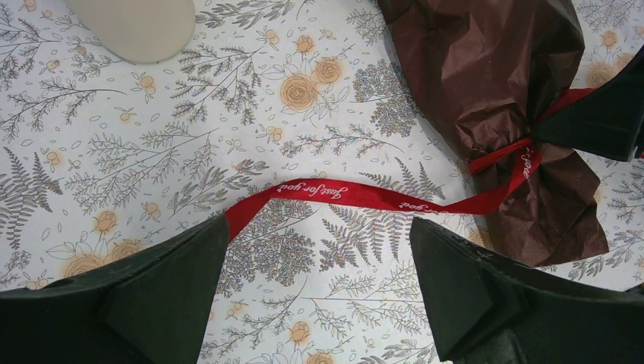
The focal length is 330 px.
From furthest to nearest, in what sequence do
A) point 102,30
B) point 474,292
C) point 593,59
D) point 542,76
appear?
point 593,59 > point 542,76 > point 102,30 > point 474,292

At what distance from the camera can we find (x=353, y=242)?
0.34 meters

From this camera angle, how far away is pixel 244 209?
32.7cm

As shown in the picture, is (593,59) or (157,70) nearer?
(157,70)

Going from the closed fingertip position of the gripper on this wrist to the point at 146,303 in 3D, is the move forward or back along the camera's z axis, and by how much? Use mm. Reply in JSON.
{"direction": "back", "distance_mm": 66}

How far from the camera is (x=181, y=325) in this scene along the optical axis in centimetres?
10.2

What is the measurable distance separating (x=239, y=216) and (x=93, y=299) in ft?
0.87

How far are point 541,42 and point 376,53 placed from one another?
0.16 meters

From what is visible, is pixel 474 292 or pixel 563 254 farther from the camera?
pixel 563 254

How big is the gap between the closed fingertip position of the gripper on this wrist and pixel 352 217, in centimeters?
19.7

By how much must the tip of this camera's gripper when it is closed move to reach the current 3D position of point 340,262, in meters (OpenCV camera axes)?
(0.020, 0.061, 0.188)

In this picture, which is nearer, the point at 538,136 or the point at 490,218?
the point at 538,136

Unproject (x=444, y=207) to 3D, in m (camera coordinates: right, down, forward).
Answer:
(0.127, 0.023, 0.342)

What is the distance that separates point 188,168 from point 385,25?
0.877 ft

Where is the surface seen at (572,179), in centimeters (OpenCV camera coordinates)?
(24.5, -0.6, 31.8)

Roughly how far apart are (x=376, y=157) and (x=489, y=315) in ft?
0.92

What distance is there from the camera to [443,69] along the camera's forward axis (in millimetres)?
311

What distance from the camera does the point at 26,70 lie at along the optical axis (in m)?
0.32

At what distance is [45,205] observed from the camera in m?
0.31

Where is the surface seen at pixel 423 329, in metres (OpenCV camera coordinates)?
(0.104, 0.151, 0.339)

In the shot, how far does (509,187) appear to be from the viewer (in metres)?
0.30

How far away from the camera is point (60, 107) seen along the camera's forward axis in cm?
32.4

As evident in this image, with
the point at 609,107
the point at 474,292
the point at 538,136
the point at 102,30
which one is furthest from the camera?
the point at 538,136

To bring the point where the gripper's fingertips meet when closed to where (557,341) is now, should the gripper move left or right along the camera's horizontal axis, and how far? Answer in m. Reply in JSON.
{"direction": "right", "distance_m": 0.044}

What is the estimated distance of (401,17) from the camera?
33.9cm

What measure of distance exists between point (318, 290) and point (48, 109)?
325 mm

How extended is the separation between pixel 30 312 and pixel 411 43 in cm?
36.1
